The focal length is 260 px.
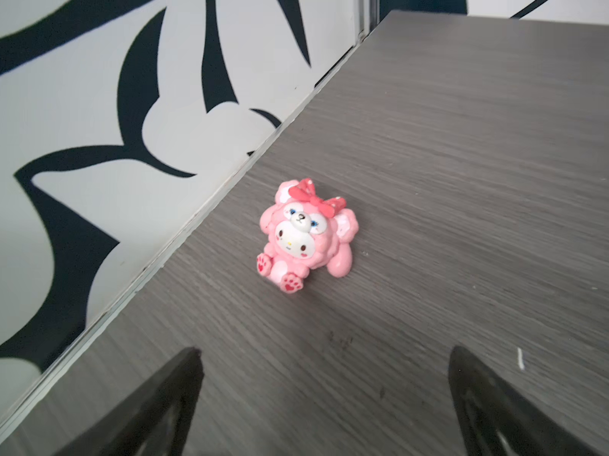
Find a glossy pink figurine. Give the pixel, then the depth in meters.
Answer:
(303, 237), 0.154 meters

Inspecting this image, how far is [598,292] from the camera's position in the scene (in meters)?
0.136

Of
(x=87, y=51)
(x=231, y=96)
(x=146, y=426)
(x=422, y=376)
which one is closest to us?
(x=146, y=426)

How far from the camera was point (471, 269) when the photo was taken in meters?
0.157

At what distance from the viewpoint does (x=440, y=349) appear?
0.139 meters

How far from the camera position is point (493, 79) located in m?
0.252

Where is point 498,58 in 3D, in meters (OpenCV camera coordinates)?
(0.221, -0.181, 0.272)

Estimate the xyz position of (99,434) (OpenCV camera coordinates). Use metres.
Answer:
(-0.045, 0.043, 0.061)

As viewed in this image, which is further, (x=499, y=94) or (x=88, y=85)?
(x=499, y=94)

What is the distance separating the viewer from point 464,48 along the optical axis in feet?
0.964

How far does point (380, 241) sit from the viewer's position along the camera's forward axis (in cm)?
18.0

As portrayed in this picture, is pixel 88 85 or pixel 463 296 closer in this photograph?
pixel 463 296

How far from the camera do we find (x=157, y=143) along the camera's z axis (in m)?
0.259

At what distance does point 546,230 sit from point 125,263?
1.178 ft

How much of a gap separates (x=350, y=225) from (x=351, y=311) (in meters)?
0.050

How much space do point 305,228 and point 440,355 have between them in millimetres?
99

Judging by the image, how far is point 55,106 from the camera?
19.4cm

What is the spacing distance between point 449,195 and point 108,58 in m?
0.286
